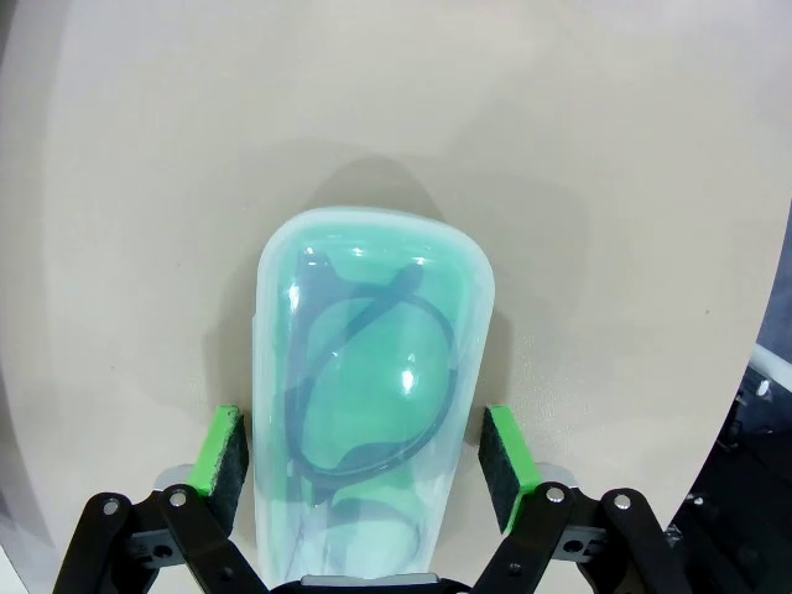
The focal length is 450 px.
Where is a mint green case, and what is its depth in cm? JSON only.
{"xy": [375, 297], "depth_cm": 11.3}
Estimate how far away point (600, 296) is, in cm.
14.2
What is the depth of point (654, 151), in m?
0.128
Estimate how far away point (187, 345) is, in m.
0.137
